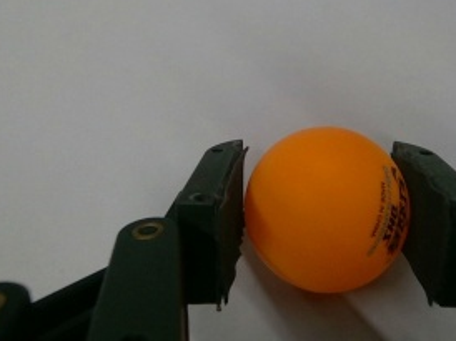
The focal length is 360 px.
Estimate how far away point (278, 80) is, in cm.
13.1
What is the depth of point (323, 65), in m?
0.13
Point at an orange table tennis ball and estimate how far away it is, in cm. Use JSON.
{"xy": [327, 198], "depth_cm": 6.6}
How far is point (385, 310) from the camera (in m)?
0.10
